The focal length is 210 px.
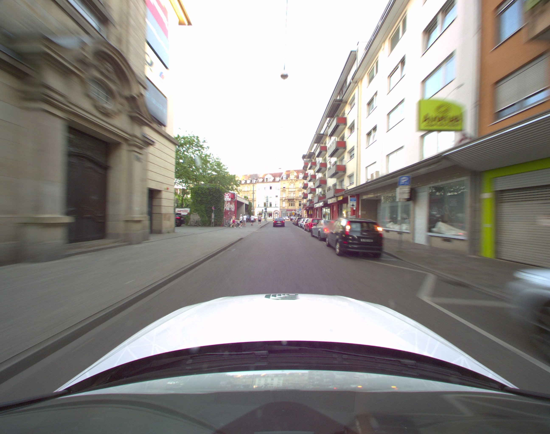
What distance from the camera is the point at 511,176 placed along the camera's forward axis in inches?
278

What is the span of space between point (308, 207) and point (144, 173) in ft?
141

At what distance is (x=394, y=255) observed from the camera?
28.8 feet

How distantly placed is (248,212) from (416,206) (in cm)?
4573

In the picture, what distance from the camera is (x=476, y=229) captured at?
26.6 ft

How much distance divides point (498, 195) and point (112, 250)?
1434cm

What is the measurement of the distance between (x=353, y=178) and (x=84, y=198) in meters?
21.8

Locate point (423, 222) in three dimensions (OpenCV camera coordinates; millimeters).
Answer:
(7942, 375, 11323)

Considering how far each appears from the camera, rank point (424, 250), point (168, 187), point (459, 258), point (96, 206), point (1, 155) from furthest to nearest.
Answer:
1. point (168, 187)
2. point (424, 250)
3. point (96, 206)
4. point (459, 258)
5. point (1, 155)

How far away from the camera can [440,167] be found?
983cm

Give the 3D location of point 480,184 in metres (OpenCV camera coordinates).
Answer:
(7.94, -1.24, 8.10)

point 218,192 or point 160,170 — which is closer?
point 160,170

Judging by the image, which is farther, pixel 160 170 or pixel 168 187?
pixel 168 187

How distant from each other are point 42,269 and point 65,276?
118 centimetres

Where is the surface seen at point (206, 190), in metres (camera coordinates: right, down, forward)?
(-9.41, -3.29, 26.75)

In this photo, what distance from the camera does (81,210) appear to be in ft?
24.8

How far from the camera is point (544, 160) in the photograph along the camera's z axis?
6147 mm

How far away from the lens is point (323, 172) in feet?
122

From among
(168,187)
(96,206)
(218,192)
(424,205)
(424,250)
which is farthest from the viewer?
(218,192)

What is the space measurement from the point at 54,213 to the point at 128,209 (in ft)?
10.3

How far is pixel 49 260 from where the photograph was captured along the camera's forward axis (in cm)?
575

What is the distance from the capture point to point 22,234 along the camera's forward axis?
551 cm

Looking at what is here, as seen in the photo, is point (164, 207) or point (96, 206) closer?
point (96, 206)
